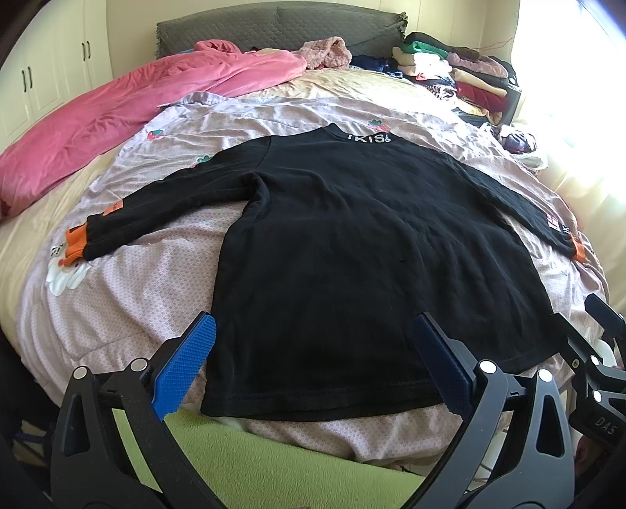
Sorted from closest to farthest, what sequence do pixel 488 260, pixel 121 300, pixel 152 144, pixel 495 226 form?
pixel 121 300 → pixel 488 260 → pixel 495 226 → pixel 152 144

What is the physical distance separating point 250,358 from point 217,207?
0.626 feet

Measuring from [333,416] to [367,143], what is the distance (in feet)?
1.43

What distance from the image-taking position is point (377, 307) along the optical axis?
0.680 feet

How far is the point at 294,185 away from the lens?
0.31 metres

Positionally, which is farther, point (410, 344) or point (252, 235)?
point (252, 235)

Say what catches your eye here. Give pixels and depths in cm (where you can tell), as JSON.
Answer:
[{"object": "bedsheet", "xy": [129, 297], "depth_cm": 18.8}, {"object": "headboard", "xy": [273, 27]}]

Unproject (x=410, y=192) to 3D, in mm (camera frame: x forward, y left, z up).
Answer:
(332, -146, 85)

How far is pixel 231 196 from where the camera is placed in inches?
11.35

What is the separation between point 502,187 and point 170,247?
0.59m

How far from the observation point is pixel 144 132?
0.47m

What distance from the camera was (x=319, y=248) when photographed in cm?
23.9

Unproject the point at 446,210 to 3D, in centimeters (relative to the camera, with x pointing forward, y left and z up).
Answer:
(30.8, -19.3, 5.7)

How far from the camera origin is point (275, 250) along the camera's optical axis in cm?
23.1

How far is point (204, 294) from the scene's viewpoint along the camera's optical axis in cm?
20.7

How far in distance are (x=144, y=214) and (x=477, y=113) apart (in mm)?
1997

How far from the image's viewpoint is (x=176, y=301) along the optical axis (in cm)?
19.9
